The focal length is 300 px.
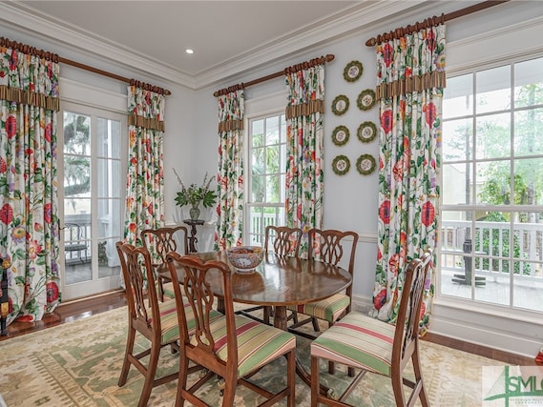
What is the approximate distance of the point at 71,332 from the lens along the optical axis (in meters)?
2.90

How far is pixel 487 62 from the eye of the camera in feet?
8.61

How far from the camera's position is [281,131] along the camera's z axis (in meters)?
4.13

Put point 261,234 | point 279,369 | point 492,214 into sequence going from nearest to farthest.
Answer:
point 279,369 < point 492,214 < point 261,234

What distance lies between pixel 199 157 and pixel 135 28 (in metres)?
2.06

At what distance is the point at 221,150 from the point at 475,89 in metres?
3.18

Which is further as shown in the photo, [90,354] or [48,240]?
[48,240]

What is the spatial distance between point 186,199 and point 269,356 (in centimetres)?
332

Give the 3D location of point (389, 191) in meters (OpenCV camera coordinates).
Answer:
(1.19, -0.12, 3.01)

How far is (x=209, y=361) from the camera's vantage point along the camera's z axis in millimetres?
1589

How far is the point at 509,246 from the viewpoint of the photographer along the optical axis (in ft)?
8.68

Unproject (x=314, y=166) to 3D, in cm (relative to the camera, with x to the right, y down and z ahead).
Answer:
(51, -44, 353)

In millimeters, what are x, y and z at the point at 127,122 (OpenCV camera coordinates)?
(-2019, -1138, 4242)

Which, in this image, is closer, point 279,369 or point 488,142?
point 279,369

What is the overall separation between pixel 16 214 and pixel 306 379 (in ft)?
10.7

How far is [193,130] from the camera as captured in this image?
5089 mm

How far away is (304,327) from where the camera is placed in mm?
2944

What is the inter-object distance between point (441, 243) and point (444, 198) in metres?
0.44

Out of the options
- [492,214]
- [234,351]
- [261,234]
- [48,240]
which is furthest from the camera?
[261,234]

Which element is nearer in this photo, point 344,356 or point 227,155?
point 344,356

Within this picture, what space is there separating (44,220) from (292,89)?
10.6 feet

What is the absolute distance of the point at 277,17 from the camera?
3234 millimetres

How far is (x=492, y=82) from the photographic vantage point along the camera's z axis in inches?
106
